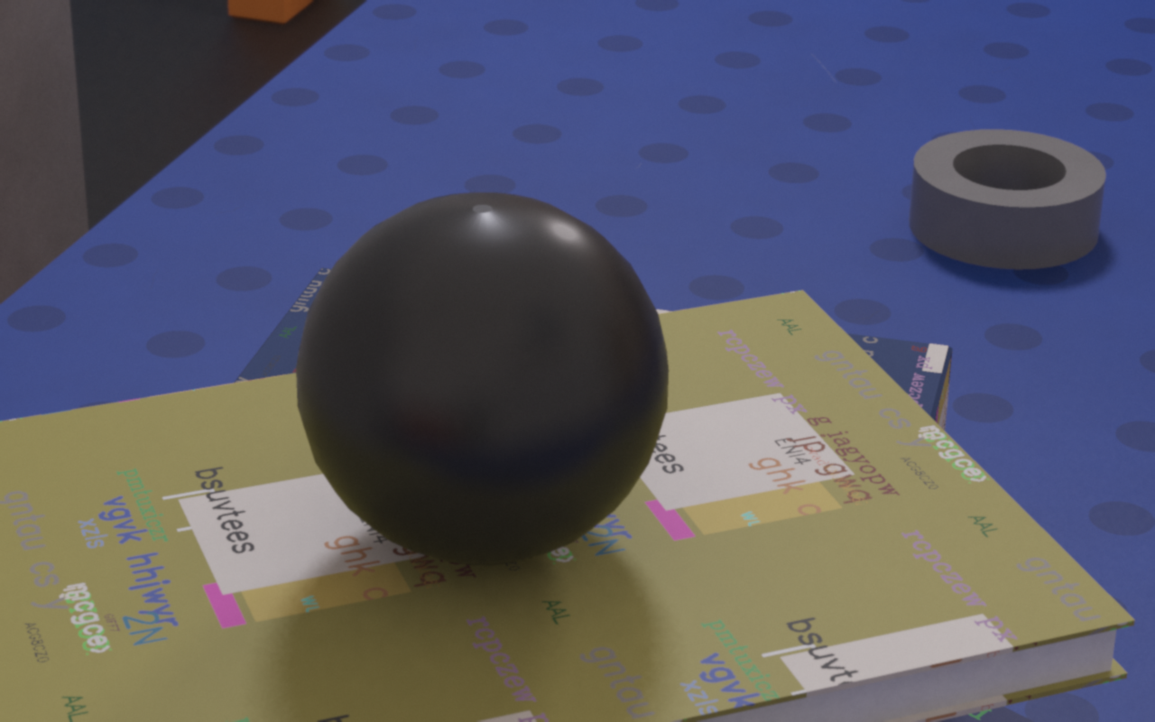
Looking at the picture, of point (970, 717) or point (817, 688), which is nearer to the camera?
point (817, 688)

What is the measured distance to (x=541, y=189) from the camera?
761 mm

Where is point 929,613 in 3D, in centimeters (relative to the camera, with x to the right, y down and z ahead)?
(5.3, 3.8, 39.0)

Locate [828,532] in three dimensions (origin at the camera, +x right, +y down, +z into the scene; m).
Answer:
(0.040, 0.027, 0.410)

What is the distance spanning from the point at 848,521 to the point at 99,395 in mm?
285

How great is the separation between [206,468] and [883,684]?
0.391ft

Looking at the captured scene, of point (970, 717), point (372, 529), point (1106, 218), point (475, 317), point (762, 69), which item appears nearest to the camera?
point (475, 317)

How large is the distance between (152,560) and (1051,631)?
0.138 m

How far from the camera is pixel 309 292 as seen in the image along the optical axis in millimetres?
505

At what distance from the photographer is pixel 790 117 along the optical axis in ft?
2.660

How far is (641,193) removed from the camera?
2.489 feet

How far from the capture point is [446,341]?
367 millimetres

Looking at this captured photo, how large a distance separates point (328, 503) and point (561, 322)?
6.6cm

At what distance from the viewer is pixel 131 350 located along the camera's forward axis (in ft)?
2.193

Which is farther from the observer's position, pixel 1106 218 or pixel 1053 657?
pixel 1106 218

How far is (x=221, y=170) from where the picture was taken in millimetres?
769

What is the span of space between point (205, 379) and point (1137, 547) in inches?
9.24

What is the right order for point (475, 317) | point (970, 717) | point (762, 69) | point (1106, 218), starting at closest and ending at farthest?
point (475, 317)
point (970, 717)
point (1106, 218)
point (762, 69)

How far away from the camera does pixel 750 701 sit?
14.56 inches

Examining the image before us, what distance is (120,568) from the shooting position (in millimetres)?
398

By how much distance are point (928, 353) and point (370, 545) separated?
13.2 centimetres

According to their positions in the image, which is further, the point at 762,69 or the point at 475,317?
the point at 762,69

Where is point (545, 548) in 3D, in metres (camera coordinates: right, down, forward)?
(-0.005, 0.028, 0.386)
